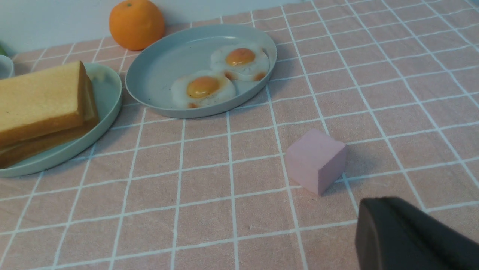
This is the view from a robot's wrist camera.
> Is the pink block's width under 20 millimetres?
No
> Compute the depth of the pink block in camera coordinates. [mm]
About 258 millimetres
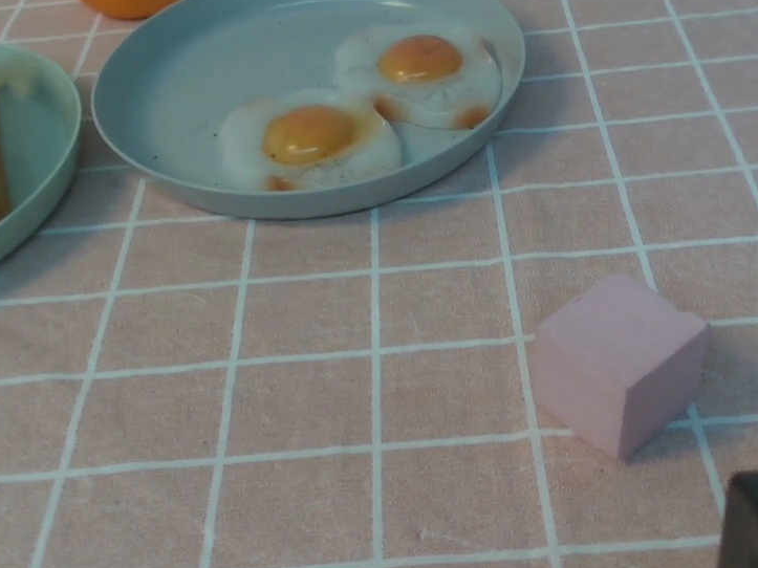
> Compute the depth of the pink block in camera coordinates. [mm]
About 257 millimetres
